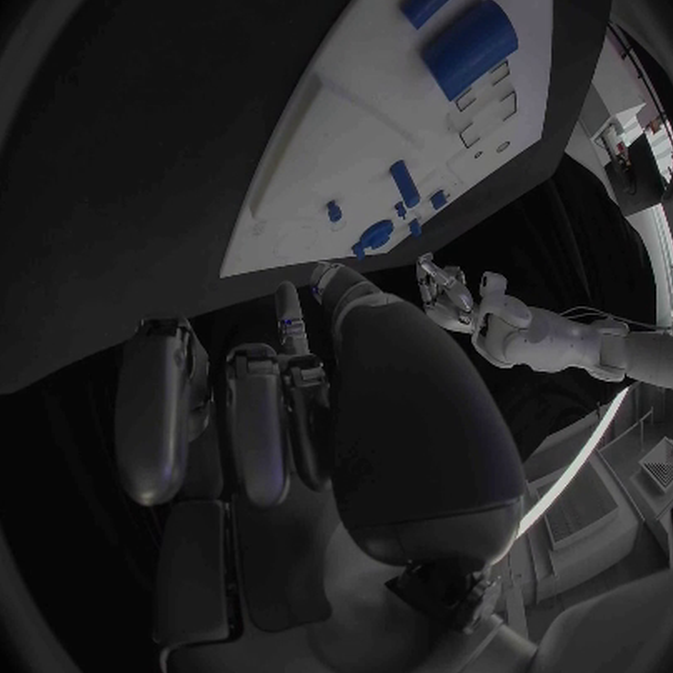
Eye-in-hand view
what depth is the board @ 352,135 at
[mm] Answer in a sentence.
The depth is 135 mm.
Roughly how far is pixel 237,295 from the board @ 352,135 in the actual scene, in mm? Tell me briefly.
Around 264 mm, point to point.
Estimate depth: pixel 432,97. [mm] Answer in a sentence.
Pixel 432,97 sits about 133 mm away.
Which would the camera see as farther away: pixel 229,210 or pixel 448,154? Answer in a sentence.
Pixel 448,154 is the more distant one.
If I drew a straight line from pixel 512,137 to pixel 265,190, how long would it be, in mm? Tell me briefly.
Somewhere around 326 mm.
